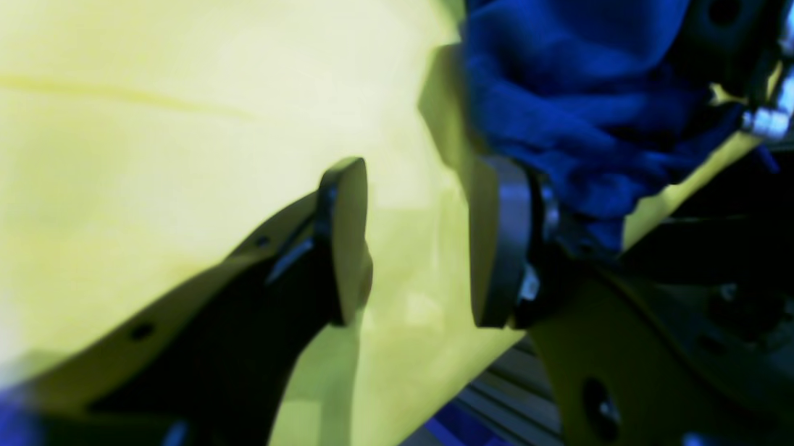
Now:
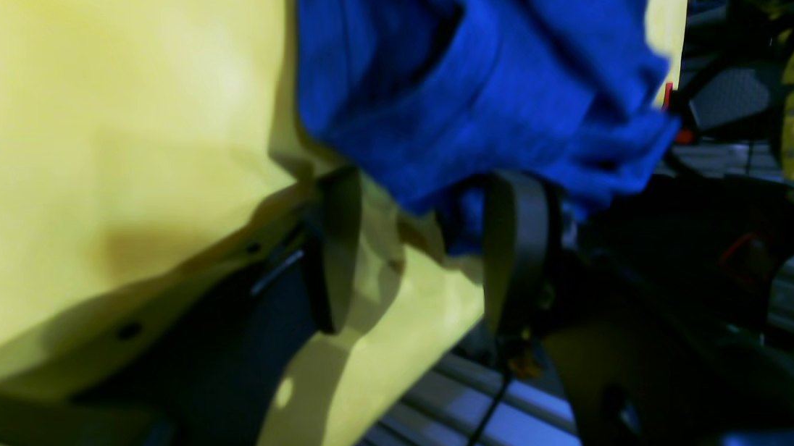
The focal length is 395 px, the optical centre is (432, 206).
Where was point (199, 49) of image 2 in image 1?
[351, 144]
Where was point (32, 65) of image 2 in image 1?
[285, 167]
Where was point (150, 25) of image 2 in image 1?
[328, 138]
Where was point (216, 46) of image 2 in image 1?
[359, 141]
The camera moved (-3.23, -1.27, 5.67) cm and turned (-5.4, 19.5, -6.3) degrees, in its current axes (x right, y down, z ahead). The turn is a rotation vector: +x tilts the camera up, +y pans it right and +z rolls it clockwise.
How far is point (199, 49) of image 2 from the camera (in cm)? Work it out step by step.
In image 1: (351, 144)
Lens distortion: small
Corrected for the turn = (351, 144) rotated by (5.4, -19.5, 6.3) degrees = (202, 75)
Shift in y = 75 - 49 = 26 px
Pixels from centre = 75 - 206 = -131 px
Depth = (focal length * move down - pixels from centre * move ahead) / shift = (395 * (-1.27) - (-131) * 5.67) / 26 = (-501.65 - (-742.77)) / 26 = 241.12 / 26 = 9.3 cm
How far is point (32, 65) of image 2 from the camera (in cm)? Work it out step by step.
In image 1: (285, 167)
Lens distortion: too large to triangulate
Estimated depth ≈ 6.9 cm
